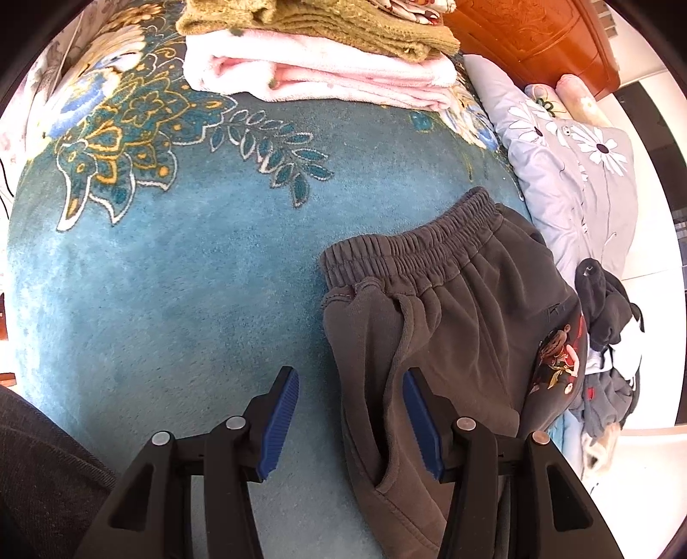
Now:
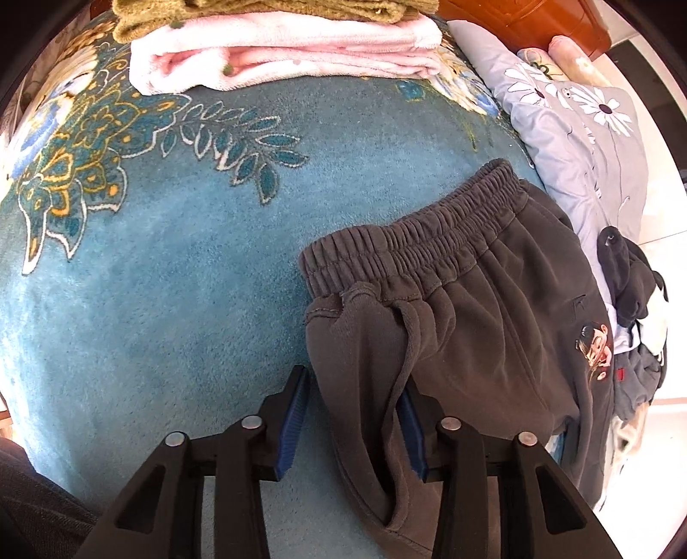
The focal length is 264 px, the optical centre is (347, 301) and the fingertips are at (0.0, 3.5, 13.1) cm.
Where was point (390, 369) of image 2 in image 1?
[390, 345]
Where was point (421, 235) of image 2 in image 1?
[417, 246]
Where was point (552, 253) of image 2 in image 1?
[524, 268]
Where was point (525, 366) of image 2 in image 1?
[495, 366]
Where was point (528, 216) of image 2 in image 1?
[504, 234]
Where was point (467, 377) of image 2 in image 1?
[446, 366]
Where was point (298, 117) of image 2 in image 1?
[327, 136]
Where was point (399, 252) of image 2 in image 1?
[399, 258]
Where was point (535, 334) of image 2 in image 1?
[504, 339]
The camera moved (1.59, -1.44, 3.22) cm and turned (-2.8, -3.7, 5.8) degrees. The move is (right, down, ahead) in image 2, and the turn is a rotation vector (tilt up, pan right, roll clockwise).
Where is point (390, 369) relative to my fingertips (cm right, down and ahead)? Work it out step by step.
Match in image 1: (390, 345)
Lens distortion: small
Without the rotation = (390, 345) rotated by (2.8, 3.7, -5.8) degrees = (411, 327)
Disparity in y = 327 − 369 = -42 px
Pixels from centre = 327 − 301 = 26 px
Depth = (focal length × move down − pixels from centre × move ahead) ÷ disparity = (264 × (-1.44) − 26 × 3.22) ÷ (-42) = (-380.16 − 83.72) ÷ (-42) = -463.88 ÷ (-42) = 11.0 cm
Right of the camera = (x − centre x) × depth ÷ focal length = (390 − 347) × 11.0 ÷ 264 = 1.8 cm
Down from the camera = (y − centre y) × depth ÷ focal length = (369 − 301) × 11.0 ÷ 264 = 2.8 cm
Offset = (right, down, depth) − fingertips = (1.8, 2.8, 11.0) − (0.0, 3.5, 13.1) = (1.8, -0.7, -2.1) cm
Between the fingers? maybe
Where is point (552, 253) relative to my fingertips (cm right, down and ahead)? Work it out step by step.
Match in image 1: (524, 268)
Lens distortion: too large to triangulate
Depth by eye ≈ 18.5 cm
Right of the camera ≈ 18.8 cm
Down from the camera ≈ -4.4 cm
Offset = (right, down, depth) − fingertips = (18.8, -4.4, 18.5) − (0.0, 3.5, 13.1) = (18.8, -7.9, 5.4) cm
Between the fingers? no
